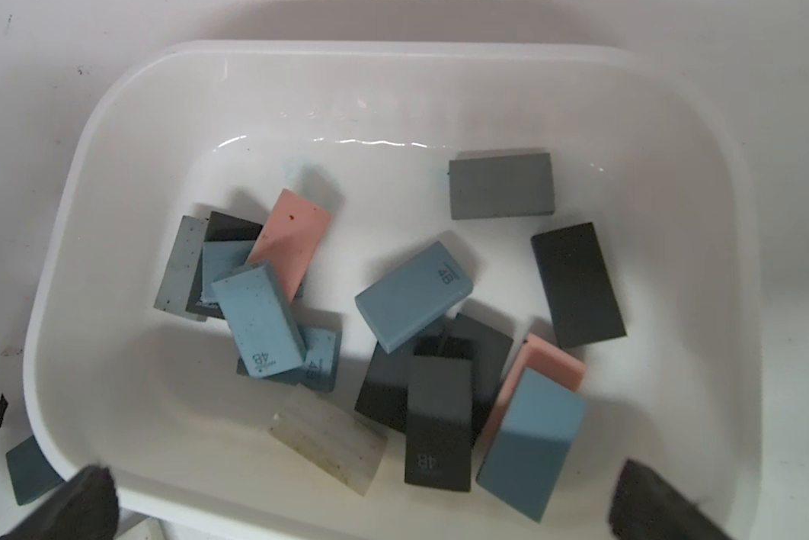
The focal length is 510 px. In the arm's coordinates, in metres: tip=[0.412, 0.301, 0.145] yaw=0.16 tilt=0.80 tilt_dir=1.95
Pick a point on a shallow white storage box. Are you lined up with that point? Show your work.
Shallow white storage box: pixel (387, 65)
Where the gripper would land if it went straight down: (426, 431)
Error right in the image ≈ -0.007 m
Error up in the image ≈ 0.130 m
Image right, in the arm's axes = (cos(yaw), sin(yaw)) = (cos(0.16), sin(0.16)) = (0.987, 0.159)
Image up, in the arm's axes = (-sin(yaw), cos(yaw)) = (-0.159, 0.987)
Move = error right × image right + error up × image up = -0.007 × (0.987, 0.159) + 0.130 × (-0.159, 0.987) = (-0.028, 0.127) m
New position = tip + move = (0.412, 0.301) + (-0.028, 0.127) = (0.384, 0.428) m
Distance to move = √((-0.028)² + 0.127²) = 0.130 m
Lined up (within 0.02 m)? 0.130 ≥ 0.02, so no
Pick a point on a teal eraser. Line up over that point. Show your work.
Teal eraser: pixel (33, 469)
Where the gripper would land if it went straight down: (426, 431)
Error right in the image ≈ -0.188 m
Error up in the image ≈ -0.021 m
Image right, in the arm's axes = (cos(yaw), sin(yaw)) = (cos(0.16), sin(0.16)) = (0.987, 0.159)
Image up, in the arm's axes = (-sin(yaw), cos(yaw)) = (-0.159, 0.987)
Move = error right × image right + error up × image up = -0.188 × (0.987, 0.159) + (-0.021) × (-0.159, 0.987) = (-0.182, -0.051) m
New position = tip + move = (0.412, 0.301) + (-0.182, -0.051) = (0.230, 0.250) m
Distance to move = √((-0.182)² + (-0.051)²) = 0.189 m
Already lined up (within 0.02 m)? 0.189 ≥ 0.02, so no
